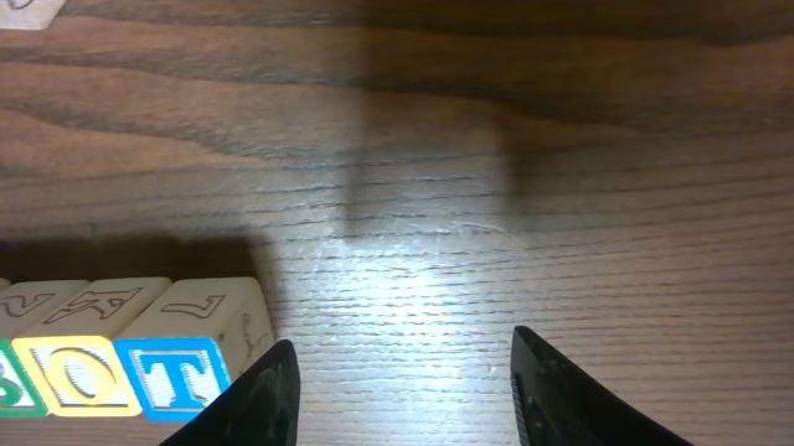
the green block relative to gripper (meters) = 0.110 left, 0.028 down, 0.013 forward
